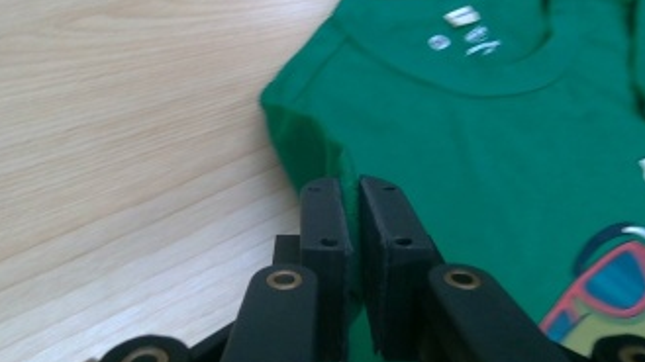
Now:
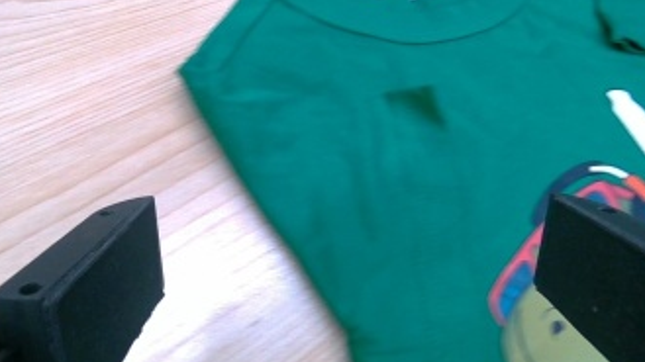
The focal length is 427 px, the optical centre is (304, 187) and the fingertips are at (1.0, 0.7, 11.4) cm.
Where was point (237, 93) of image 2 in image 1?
[311, 124]
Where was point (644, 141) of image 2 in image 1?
out of view
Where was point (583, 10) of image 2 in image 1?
[620, 81]
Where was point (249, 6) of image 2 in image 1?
[322, 44]
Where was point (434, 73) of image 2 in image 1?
[486, 125]
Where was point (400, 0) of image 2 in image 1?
[458, 54]
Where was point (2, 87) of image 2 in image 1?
[90, 95]
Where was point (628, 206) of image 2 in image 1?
out of view
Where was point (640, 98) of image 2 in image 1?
out of view
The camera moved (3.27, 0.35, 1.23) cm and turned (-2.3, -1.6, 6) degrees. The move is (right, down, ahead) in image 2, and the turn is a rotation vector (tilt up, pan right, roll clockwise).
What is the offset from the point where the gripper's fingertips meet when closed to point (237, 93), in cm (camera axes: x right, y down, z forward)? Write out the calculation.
In image 1: (311, 124)
Lens distortion: small
Corrected for the turn = (311, 124) rotated by (2.3, 1.6, -6) degrees = (315, 105)
Disparity in x = 315 - 237 = 78 px
Pixels from centre = 315 - 304 = 11 px
Depth = (focal length × move right - pixels from centre × move ahead) / disparity = (427 × 3.27 - 11 × 1.23) / 78 = (1396.29 - 13.53) / 78 = 1382.76 / 78 = 17.7 cm
Right of the camera = (x - centre x) × depth / focal length = (237 - 304) × 17.7 / 427 = -2.8 cm
Down from the camera = (y - centre y) × depth / focal length = (93 - 187) × 17.7 / 427 = -3.9 cm
From the fingertips = (right, down, depth) - fingertips = (-2.8, -3.9, 17.7) - (1.0, 0.7, 11.4) = (-3.8, -4.6, 6.3) cm
Between the fingers? no
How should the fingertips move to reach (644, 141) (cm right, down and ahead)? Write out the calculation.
In image 1: out of view, so can't triangulate
Estimated depth ≈ 18.5 cm
Right of the camera ≈ 14.9 cm
Down from the camera ≈ -2.0 cm
From the fingertips = (right, down, depth) - fingertips = (14.9, -2.0, 18.5) - (1.0, 0.7, 11.4) = (13.9, -2.7, 7.1) cm
Between the fingers? no
